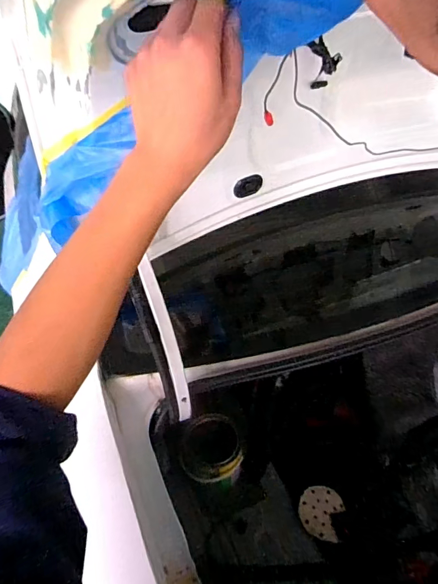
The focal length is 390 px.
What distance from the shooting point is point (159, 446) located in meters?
1.098

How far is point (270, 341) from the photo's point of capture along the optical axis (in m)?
1.171

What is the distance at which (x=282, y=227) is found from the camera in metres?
1.089

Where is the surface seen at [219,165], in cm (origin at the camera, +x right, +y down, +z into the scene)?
(0.1, -20.4, 62.0)

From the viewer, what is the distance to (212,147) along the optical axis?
303 millimetres

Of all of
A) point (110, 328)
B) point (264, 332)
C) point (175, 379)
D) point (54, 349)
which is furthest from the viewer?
point (264, 332)

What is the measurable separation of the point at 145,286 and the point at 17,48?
32.5 centimetres

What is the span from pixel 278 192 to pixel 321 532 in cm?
90.8

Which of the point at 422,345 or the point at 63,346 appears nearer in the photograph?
the point at 63,346

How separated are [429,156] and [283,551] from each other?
1.039 meters

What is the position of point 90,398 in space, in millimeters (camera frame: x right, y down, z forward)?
(-205, 169, 616)

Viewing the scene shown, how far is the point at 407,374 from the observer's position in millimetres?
1133

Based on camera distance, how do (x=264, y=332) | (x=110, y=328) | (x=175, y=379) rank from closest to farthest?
(x=110, y=328)
(x=175, y=379)
(x=264, y=332)

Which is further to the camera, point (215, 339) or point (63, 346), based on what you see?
point (215, 339)

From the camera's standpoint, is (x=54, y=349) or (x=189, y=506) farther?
(x=189, y=506)

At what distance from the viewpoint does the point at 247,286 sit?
112.0 cm

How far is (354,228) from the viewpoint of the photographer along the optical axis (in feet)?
3.812

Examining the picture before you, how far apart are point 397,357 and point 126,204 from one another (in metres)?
1.055

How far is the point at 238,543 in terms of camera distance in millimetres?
1051

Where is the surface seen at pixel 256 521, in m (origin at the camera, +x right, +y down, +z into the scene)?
(0.105, 0.648, 1.091)

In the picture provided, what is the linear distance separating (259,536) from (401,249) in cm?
92.5

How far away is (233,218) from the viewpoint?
73.1 centimetres

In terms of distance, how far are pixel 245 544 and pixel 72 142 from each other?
1074 millimetres
